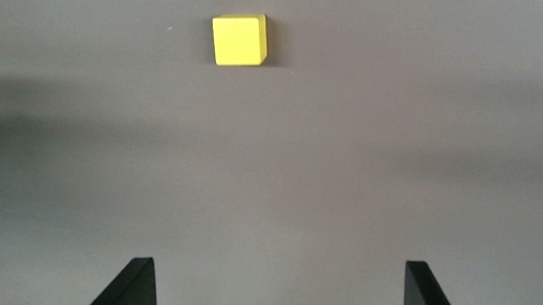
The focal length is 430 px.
true width of the block @ (239, 33): 5.5 cm
the block @ (239, 33) range from camera: 45.1 cm
